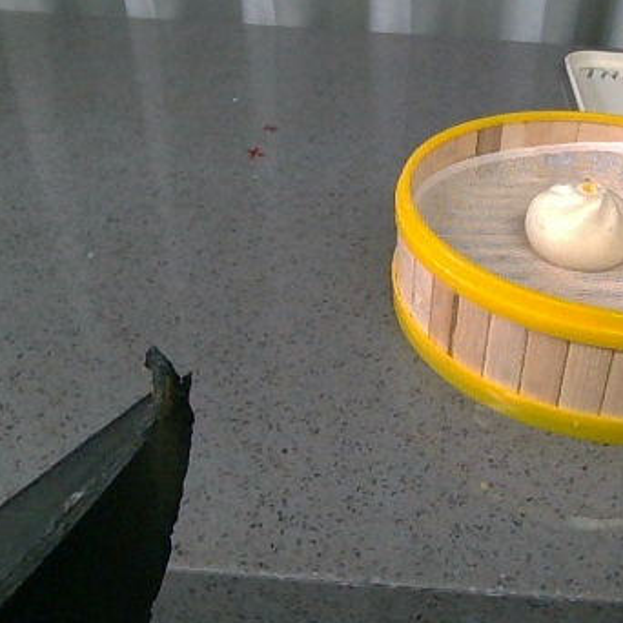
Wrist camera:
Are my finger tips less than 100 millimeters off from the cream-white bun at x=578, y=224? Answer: No.
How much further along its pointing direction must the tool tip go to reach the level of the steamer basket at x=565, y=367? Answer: Close to 15.8 centimeters.
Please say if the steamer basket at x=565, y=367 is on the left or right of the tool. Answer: Right, that's it.
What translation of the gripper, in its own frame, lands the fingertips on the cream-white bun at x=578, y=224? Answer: The gripper should go 7.1 centimeters to the right, 10.1 centimeters down and 24.8 centimeters forward.
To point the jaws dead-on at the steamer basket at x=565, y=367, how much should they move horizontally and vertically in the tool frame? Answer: In the gripper frame, pointing the fingers straight at the steamer basket at x=565, y=367 calls for a shift of 5.0 centimeters to the right and 11.9 centimeters down.
